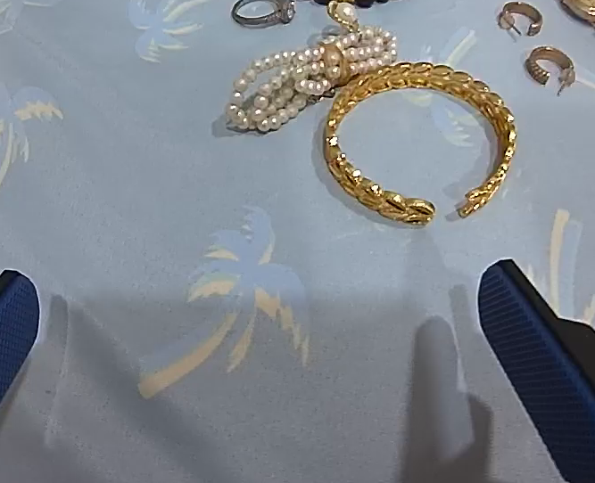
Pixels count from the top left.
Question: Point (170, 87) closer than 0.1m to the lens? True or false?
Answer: False

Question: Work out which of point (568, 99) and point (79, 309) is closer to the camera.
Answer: Point (79, 309)

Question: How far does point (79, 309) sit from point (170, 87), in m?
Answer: 0.083m

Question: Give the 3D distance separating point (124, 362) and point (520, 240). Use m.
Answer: 0.109m

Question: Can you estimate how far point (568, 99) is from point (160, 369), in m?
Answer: 0.156m

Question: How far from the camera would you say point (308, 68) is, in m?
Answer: 0.164m

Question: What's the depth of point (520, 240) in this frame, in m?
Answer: 0.146m

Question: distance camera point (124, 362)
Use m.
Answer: 0.131m

